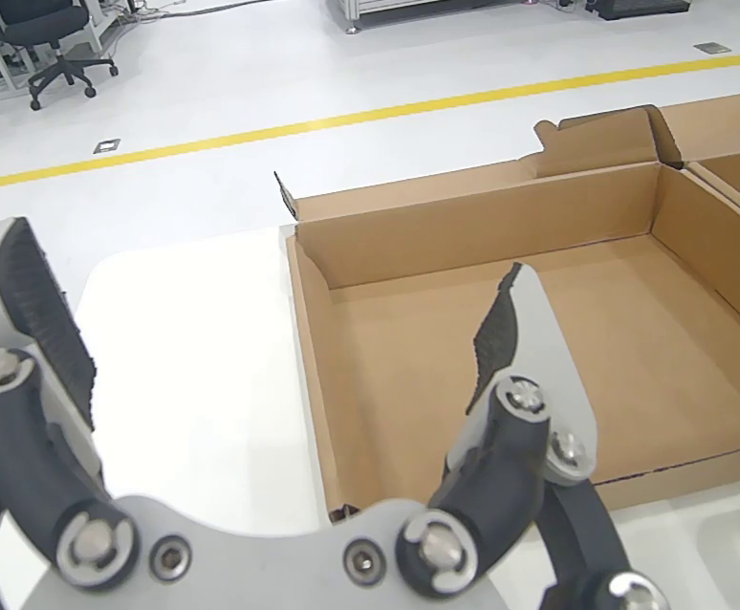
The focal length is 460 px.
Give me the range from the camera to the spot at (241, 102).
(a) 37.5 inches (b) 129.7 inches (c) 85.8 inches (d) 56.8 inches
(c) 85.8 inches
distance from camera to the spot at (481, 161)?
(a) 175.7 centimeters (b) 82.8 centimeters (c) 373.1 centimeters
(a) 175.7 centimeters
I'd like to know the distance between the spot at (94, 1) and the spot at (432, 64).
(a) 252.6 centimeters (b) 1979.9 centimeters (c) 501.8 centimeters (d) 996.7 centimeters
(a) 252.6 centimeters
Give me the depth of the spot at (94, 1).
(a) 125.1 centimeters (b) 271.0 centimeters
(b) 271.0 centimeters
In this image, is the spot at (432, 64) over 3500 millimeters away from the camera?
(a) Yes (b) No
(b) No
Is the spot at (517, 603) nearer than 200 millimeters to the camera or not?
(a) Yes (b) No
(b) No
